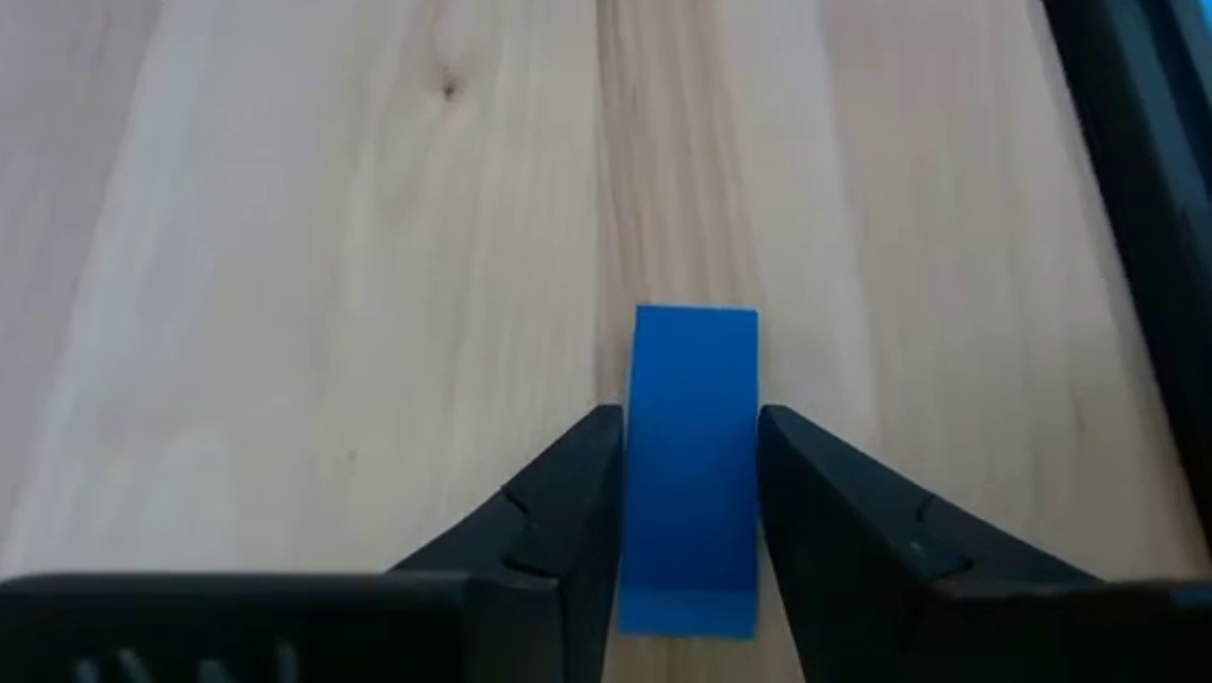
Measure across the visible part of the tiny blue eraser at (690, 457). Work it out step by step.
Actual size ≈ 4.9 cm
Edge pixels: (687, 633), (693, 308)
Size in pixels = √((693 - 687)² + (633 - 308)²) = 325 px
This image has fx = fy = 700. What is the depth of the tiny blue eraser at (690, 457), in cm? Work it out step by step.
Depth = focal length · actual size / size in pixels = 700 · 4.9 / 325 = 10.6 cm
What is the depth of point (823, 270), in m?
0.13
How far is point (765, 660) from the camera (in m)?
0.10
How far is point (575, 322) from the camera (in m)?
0.12
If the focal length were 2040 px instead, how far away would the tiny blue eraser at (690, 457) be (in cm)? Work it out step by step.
Depth = focal length · actual size / size in pixels = 2040 · 4.9 / 325 = 30.8 cm
